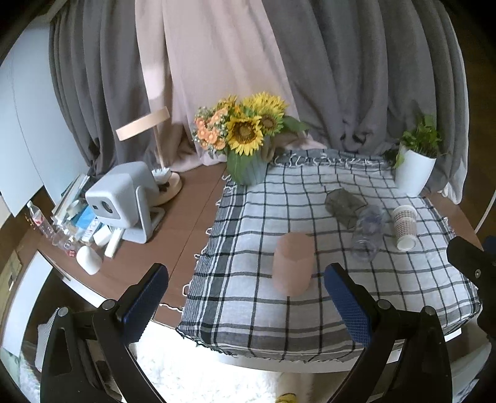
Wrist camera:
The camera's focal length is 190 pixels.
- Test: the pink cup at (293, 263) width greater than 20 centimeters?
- No
